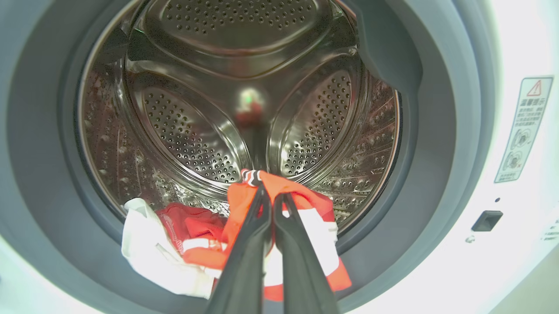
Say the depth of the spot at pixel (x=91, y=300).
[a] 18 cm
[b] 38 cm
a
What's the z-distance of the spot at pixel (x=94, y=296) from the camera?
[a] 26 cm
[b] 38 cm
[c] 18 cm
c
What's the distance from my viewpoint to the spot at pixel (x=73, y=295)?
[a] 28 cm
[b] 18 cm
b
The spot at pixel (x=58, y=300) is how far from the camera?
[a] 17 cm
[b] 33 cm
a
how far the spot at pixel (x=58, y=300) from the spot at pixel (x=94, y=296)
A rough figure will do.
3 cm
